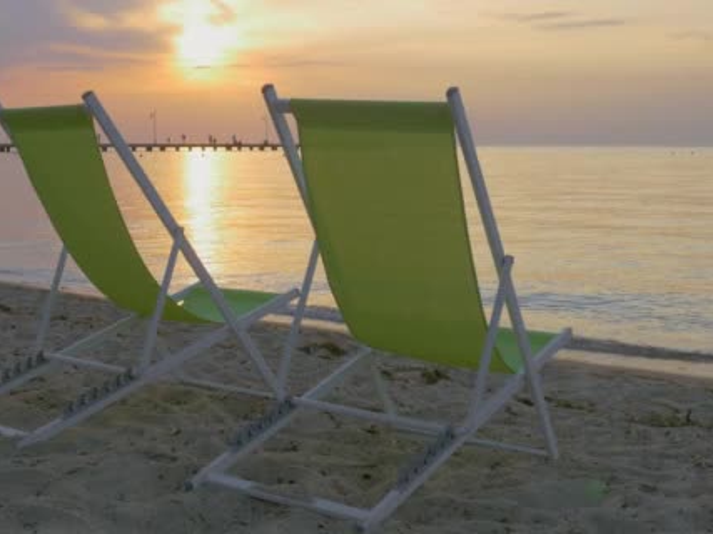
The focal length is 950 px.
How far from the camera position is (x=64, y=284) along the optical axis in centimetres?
1025

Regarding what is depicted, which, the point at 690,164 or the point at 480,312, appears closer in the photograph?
the point at 480,312

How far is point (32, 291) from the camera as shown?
8.42 m

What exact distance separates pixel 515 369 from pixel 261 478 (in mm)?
891

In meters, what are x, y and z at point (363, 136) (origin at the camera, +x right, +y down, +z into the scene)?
(0.02, -0.36, 2.63)

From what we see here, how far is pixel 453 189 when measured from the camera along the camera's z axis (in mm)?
2530

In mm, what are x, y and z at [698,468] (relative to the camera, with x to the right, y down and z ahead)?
(1203, 707, 3293)

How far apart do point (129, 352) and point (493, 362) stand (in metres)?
2.91

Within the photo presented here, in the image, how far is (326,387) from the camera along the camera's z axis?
123 inches

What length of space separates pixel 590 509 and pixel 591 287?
7.61 m

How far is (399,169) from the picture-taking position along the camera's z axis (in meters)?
2.61

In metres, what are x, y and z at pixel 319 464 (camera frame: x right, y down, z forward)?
(-0.12, 0.66, 3.20)

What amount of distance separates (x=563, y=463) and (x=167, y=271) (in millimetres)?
1504

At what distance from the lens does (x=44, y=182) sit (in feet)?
11.5

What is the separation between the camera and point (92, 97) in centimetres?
308

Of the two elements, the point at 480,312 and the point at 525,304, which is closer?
the point at 480,312

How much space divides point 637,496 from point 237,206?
2290 centimetres

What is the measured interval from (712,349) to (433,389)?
3.30 m

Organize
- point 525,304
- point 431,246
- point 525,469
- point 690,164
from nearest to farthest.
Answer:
point 431,246, point 525,469, point 525,304, point 690,164

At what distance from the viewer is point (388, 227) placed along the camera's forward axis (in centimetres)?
272

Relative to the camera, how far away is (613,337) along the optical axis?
7435mm

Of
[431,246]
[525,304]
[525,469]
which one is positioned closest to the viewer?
[431,246]

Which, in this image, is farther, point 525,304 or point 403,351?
point 525,304
